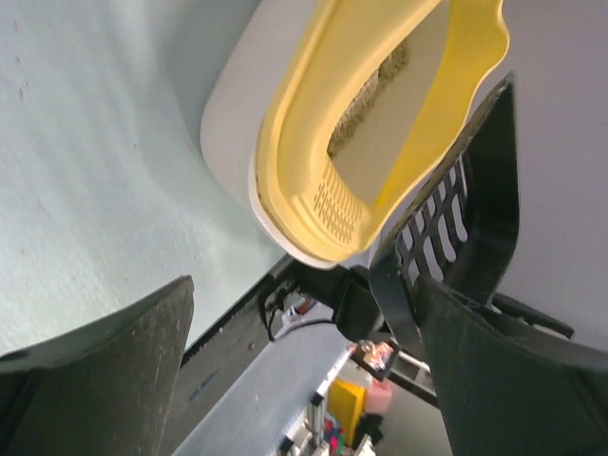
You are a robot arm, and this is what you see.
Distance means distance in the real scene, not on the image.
The vector from the spot at (x=70, y=188) to the spot at (x=103, y=368) has a length of 18.6 centimeters.
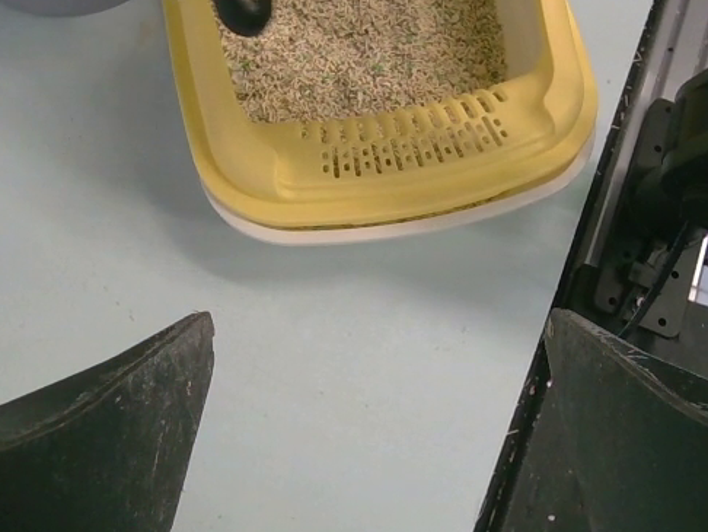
The vector from the spot at (x=388, y=156) to the spot at (x=351, y=121) has a length of 4.0 centimeters.
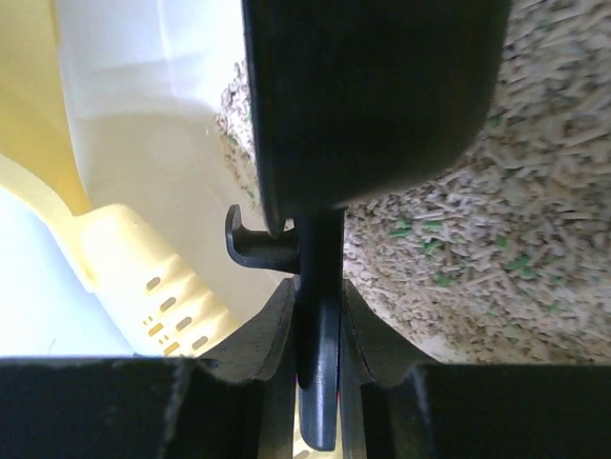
The vector from the spot at (x=305, y=259) to the spot at (x=481, y=254) has a length of 6.3 centimeters.
